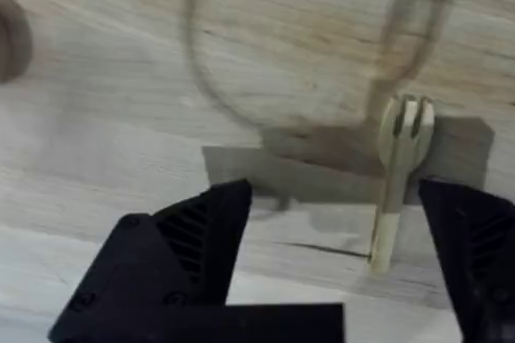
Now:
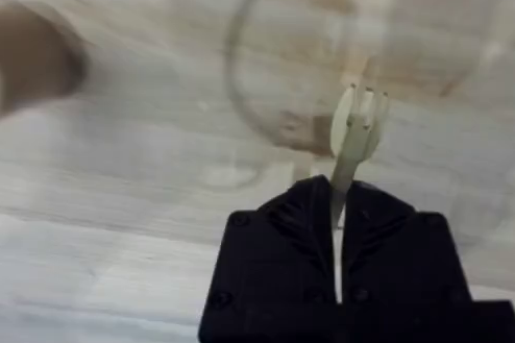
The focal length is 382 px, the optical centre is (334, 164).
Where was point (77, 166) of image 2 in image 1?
[34, 166]
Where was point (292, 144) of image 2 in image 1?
[304, 156]
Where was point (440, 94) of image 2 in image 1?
[512, 104]
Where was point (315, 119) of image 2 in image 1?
[337, 127]
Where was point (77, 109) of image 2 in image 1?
[25, 99]
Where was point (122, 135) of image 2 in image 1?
[85, 133]
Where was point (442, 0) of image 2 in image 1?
out of view
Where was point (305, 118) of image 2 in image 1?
[325, 125]
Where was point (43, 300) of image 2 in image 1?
[15, 305]
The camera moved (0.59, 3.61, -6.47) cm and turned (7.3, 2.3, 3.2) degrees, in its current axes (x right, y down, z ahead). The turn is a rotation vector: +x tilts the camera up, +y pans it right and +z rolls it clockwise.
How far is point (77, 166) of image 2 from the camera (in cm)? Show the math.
Same point in image 1: (34, 166)
Lens distortion: small
With the camera's turn undone = (34, 166) rotated by (-7.3, -2.3, -3.2) degrees = (7, 234)
Disparity in x = 7 - 77 = -70 px
Pixels from centre = 7 - 334 = -327 px
Depth = (focal length * move right - pixels from centre * move ahead) / disparity = (382 * 0.59 - (-327) * (-6.47)) / (-70) = (225.38 - 2115.69) / (-70) = -1890.31 / (-70) = 27.0 cm
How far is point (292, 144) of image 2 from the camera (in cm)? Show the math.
Same point in image 1: (304, 156)
Lens distortion: small
With the camera's turn undone = (304, 156) rotated by (-7.3, -2.3, -3.2) degrees = (289, 207)
Disparity in y = 207 - 144 = 63 px
Pixels from centre = 207 - 164 = 43 px
Depth = (focal length * move down - pixels from centre * move ahead) / disparity = (382 * 3.61 - 43 * (-6.47)) / 63 = (1379.02 - (-278.21)) / 63 = 1657.23 / 63 = 26.3 cm
